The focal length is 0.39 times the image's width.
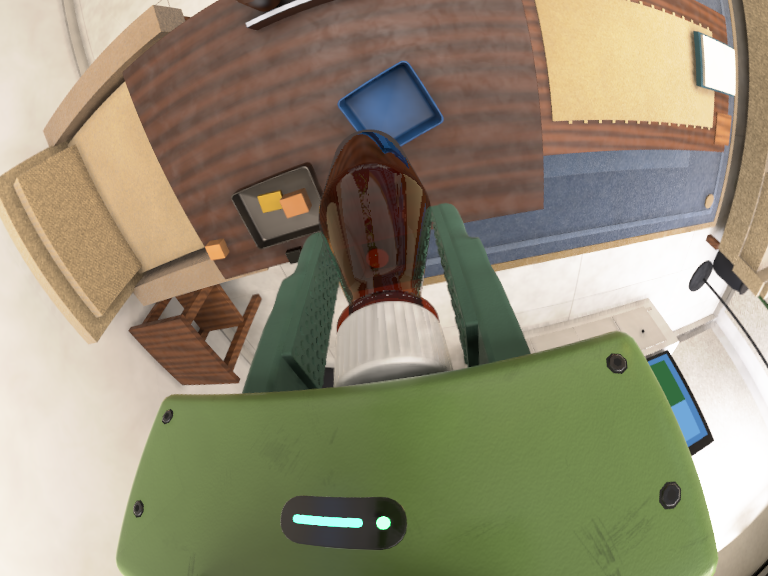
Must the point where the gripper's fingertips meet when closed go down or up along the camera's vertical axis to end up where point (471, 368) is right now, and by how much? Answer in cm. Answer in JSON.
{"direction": "down", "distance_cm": 4.3}

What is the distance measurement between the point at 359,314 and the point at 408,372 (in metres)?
0.017

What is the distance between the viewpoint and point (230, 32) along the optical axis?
0.345 m

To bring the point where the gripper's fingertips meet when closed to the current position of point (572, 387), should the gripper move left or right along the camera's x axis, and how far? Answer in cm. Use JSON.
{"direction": "right", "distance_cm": 3.0}

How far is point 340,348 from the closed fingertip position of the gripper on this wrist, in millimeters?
92

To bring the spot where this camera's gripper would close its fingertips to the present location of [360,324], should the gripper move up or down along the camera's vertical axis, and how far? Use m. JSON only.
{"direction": "down", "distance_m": 0.037}

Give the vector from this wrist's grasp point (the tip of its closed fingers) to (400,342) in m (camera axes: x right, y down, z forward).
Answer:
(0.003, 0.040, -0.088)

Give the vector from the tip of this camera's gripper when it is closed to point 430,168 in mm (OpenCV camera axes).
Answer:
(90, -200, 393)

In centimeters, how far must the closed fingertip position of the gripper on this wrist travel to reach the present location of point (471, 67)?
46.8

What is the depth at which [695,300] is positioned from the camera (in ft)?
6.026

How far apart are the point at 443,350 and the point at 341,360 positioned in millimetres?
21

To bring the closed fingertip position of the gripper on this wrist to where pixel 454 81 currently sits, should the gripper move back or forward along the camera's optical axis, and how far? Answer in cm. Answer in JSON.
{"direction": "forward", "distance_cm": 28.2}

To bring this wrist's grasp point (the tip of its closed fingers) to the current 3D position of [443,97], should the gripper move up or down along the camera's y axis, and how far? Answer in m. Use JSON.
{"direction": "up", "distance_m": 0.308}

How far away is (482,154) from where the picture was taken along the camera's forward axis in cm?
51.2

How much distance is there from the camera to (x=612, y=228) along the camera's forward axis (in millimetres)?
1397

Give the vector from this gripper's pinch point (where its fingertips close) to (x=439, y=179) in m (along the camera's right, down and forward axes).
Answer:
(0.109, -0.183, 0.407)

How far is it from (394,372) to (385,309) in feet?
0.045

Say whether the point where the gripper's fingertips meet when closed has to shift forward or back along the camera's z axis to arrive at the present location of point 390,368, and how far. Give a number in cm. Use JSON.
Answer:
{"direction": "back", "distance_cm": 9.0}

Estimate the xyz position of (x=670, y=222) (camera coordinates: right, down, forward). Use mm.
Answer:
(1965, -449, 1332)

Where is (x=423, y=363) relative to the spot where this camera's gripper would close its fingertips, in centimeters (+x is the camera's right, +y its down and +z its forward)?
(0.8, 4.3, -9.0)
